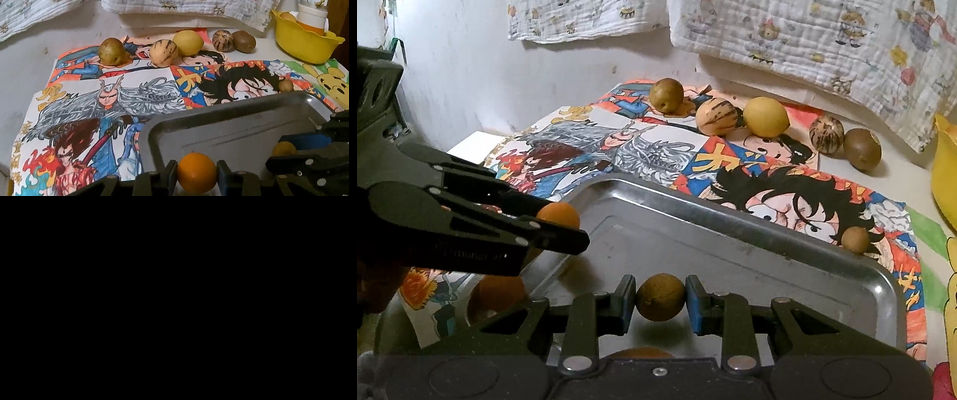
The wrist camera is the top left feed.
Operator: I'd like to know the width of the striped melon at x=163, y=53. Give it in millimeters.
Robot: About 52 millimeters.
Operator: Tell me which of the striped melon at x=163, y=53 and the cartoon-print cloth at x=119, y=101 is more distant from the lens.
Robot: The striped melon.
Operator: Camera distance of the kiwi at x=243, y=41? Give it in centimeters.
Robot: About 39.3 centimeters.
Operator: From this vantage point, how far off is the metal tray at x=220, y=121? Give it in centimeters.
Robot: About 24.5 centimeters.
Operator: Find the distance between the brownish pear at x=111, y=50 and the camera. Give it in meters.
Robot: About 0.299 meters.
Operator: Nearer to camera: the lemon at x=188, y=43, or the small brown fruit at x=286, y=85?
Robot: The small brown fruit.
